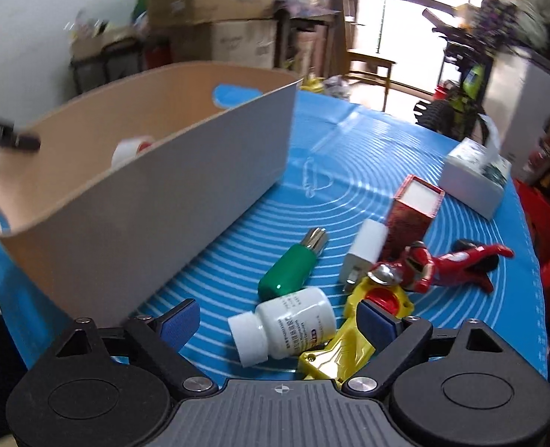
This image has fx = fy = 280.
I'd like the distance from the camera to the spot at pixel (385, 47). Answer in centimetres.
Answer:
About 238.8 centimetres from the camera.
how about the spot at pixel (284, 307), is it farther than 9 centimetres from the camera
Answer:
Yes.
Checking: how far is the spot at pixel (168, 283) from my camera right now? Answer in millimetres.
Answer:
The camera is 206 millimetres from the spot at pixel (168, 283).
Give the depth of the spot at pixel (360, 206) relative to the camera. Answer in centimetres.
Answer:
About 28.7 centimetres from the camera.
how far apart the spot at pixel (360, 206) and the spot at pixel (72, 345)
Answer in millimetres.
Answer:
277 millimetres
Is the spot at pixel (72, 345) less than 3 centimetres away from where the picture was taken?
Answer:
No.
